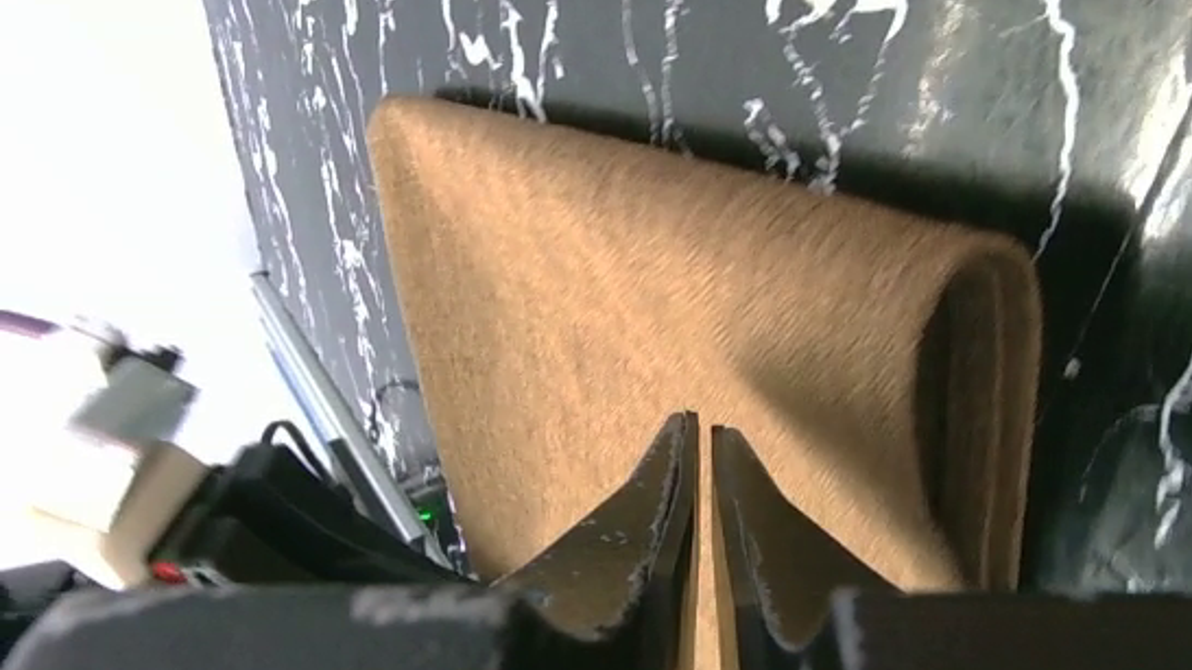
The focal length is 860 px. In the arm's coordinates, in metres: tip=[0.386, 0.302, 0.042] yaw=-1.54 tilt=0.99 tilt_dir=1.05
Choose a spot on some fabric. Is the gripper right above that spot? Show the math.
Fabric: at (594, 284)
Going straight down, the gripper lands at: (767, 410)
Offset right in the picture ≈ -0.064 m
Offset up in the picture ≈ 0.006 m
Picture right, in the arm's axes = (cos(yaw), sin(yaw)) = (cos(-1.54), sin(-1.54)) = (0.031, -1.000)
Picture up, in the arm's axes = (-sin(yaw), cos(yaw)) = (1.000, 0.031)
Move = offset right × picture right + offset up × picture up = -0.064 × (0.031, -1.000) + 0.006 × (1.000, 0.031) = (0.004, 0.064) m
Target = tip + move = (0.386, 0.302) + (0.004, 0.064) = (0.390, 0.366) m
Length of the move = √(0.004² + 0.064²) = 0.064 m
Lined up (within 0.02 m)? 0.064 ≥ 0.02, so no
